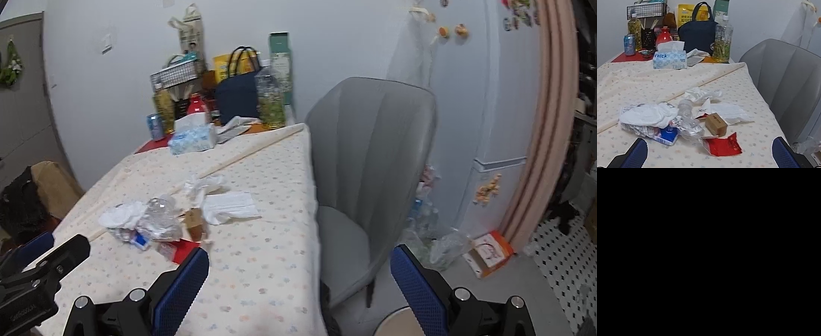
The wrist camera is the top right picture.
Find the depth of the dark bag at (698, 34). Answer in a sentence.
The distance between the lens and the dark bag at (698, 34) is 29.7 in.
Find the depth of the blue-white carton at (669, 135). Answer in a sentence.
The distance between the lens and the blue-white carton at (669, 135) is 11.4 in.
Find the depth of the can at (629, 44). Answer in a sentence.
The distance between the lens and the can at (629, 44) is 28.3 in.
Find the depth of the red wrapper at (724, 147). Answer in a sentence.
The distance between the lens and the red wrapper at (724, 147) is 11.7 in.
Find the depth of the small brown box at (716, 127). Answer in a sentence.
The distance between the lens and the small brown box at (716, 127) is 12.1 in.
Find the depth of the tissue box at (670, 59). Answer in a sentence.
The distance between the lens and the tissue box at (670, 59) is 22.7 in.
